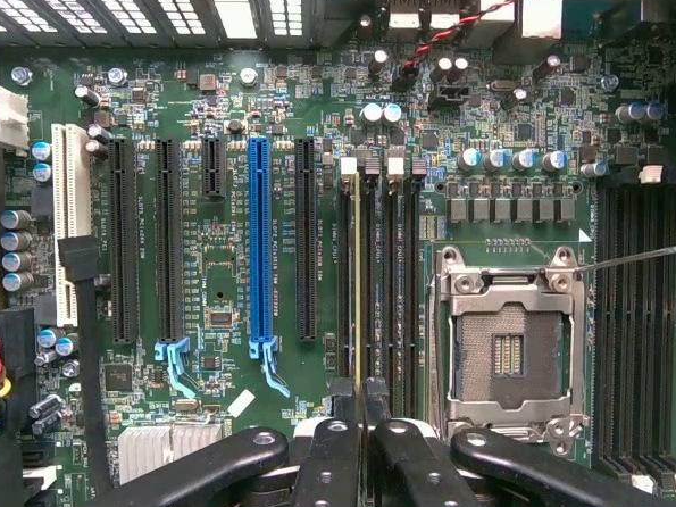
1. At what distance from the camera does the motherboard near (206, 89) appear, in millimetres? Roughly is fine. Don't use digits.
Two hundred four millimetres
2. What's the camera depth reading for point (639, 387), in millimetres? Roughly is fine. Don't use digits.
Two hundred twenty-one millimetres
